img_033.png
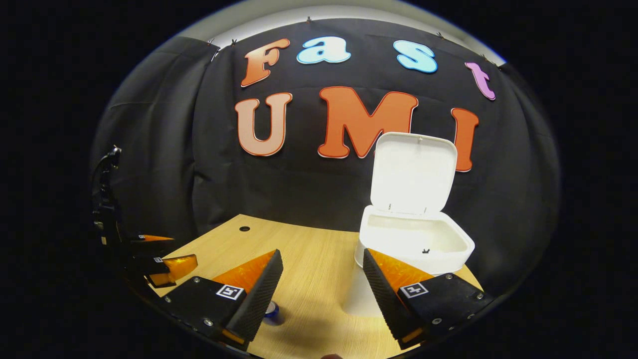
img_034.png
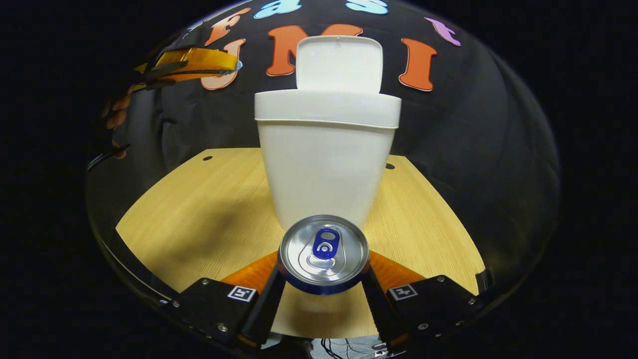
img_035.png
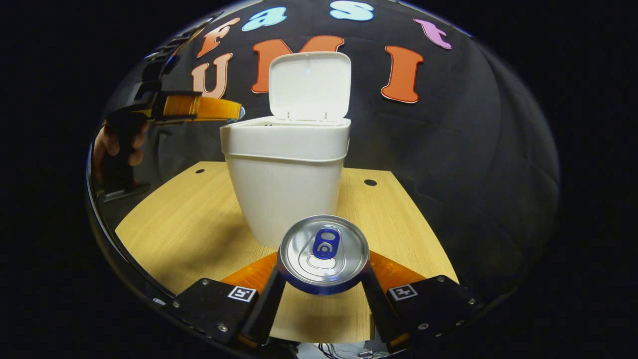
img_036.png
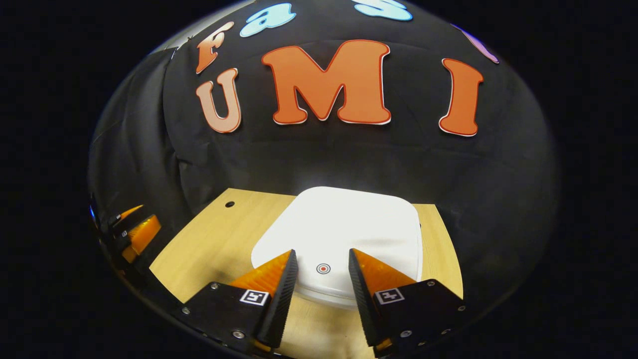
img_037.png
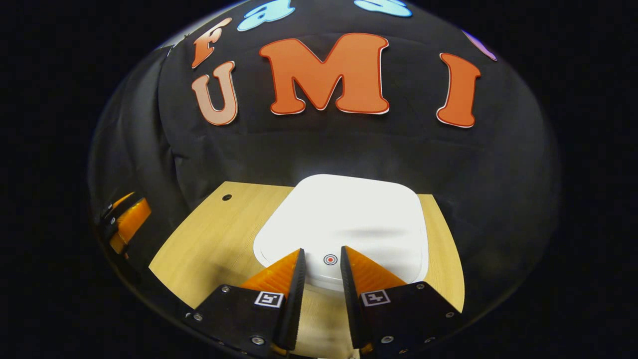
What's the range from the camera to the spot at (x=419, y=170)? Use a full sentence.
The image puts the spot at (x=419, y=170) at a depth of 47.6 cm.
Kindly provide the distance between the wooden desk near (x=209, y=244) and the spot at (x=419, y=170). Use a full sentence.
The distance from the wooden desk near (x=209, y=244) to the spot at (x=419, y=170) is 81.2 cm.
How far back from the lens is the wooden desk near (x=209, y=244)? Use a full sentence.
The distance between the lens and the wooden desk near (x=209, y=244) is 44.2 cm.
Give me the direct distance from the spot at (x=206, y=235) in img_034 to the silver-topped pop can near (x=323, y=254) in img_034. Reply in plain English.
Straight-line distance, the spot at (x=206, y=235) in img_034 to the silver-topped pop can near (x=323, y=254) in img_034: 31.6 cm.
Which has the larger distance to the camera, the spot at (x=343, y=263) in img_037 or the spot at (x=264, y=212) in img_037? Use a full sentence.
Between the spot at (x=343, y=263) in img_037 and the spot at (x=264, y=212) in img_037, the greater distance from the camera belongs to the spot at (x=264, y=212) in img_037.
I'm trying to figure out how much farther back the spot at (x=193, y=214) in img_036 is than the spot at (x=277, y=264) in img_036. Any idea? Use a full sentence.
The distance from the camera to the spot at (x=193, y=214) in img_036 exceeds that to the spot at (x=277, y=264) in img_036 by 56.6 cm.
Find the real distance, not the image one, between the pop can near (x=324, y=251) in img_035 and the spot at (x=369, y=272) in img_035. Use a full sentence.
A straight line from the pop can near (x=324, y=251) in img_035 to the spot at (x=369, y=272) in img_035 would be 4.2 cm long.
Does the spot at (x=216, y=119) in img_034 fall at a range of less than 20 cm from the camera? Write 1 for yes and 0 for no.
0
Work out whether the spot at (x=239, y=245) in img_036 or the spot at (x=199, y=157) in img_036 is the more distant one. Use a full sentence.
Checking the spot at (x=239, y=245) in img_036 against the spot at (x=199, y=157) in img_036, the farther from the camera turns out to be the spot at (x=199, y=157) in img_036.
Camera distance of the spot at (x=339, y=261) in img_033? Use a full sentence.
The distance between the lens and the spot at (x=339, y=261) in img_033 is 48.7 cm.
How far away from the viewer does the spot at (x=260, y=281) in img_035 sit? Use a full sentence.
The spot at (x=260, y=281) in img_035 has a depth from the camera of 8.5 cm.
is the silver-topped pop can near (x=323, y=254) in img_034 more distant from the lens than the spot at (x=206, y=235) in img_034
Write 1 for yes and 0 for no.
0
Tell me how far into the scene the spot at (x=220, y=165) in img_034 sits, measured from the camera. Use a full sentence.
The image puts the spot at (x=220, y=165) in img_034 at a depth of 55.9 cm.
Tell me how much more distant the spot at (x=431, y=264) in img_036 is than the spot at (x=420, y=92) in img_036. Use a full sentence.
From the camera, the spot at (x=431, y=264) in img_036 is more distant than the spot at (x=420, y=92) in img_036 by 5.6 cm.
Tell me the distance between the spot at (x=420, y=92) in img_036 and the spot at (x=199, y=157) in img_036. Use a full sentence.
distance from the spot at (x=420, y=92) in img_036 to the spot at (x=199, y=157) in img_036 is roughly 93.3 cm
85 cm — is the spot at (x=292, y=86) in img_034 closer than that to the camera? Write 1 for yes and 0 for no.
1
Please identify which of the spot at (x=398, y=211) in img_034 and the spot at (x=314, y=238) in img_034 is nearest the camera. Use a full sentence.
The nearer to the camera, of the spot at (x=398, y=211) in img_034 and the spot at (x=314, y=238) in img_034, is the spot at (x=314, y=238) in img_034.
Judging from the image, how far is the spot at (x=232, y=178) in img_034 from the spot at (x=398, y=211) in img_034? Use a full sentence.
The distance separating the spot at (x=232, y=178) in img_034 and the spot at (x=398, y=211) in img_034 is roughly 52.8 cm.
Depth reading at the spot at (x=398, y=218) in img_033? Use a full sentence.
Relative to the camera, the spot at (x=398, y=218) in img_033 sits at a depth of 31.5 cm.
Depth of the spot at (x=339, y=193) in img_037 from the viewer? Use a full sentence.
The depth at the spot at (x=339, y=193) in img_037 is 26.2 cm.
